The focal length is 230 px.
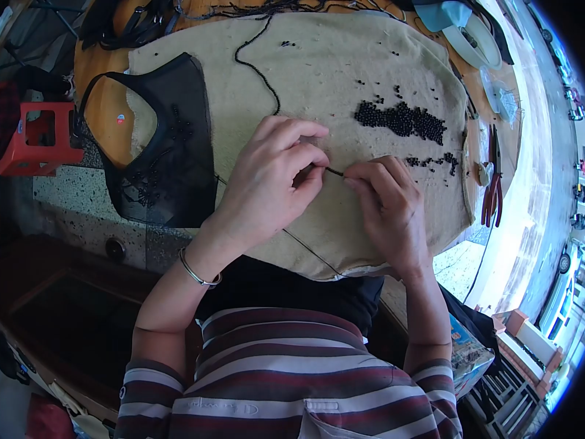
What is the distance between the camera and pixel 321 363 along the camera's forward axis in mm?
194

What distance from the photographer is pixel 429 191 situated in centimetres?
26.1

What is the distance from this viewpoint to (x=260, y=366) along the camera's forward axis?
181 mm

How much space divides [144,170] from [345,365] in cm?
29.3

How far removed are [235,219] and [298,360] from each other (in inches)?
6.03

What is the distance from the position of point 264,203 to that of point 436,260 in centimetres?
136.8

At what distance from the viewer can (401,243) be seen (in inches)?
7.98

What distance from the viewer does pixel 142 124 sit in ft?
0.627

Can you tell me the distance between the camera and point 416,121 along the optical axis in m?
0.234

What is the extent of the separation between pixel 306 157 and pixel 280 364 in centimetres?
19.5

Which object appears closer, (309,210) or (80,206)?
(309,210)

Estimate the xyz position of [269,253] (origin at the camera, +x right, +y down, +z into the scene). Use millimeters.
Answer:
(-26, 38, 252)

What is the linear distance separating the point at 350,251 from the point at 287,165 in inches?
5.42

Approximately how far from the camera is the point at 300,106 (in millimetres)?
217

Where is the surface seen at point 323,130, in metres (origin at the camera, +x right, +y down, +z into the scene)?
(0.033, -0.089, 0.213)

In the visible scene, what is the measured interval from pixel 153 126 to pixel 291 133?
0.150m

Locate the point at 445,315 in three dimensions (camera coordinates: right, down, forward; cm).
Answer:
(23.0, 13.7, 25.0)

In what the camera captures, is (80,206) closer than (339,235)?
No

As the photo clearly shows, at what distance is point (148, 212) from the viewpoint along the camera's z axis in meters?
0.197

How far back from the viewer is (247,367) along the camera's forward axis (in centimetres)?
17.9
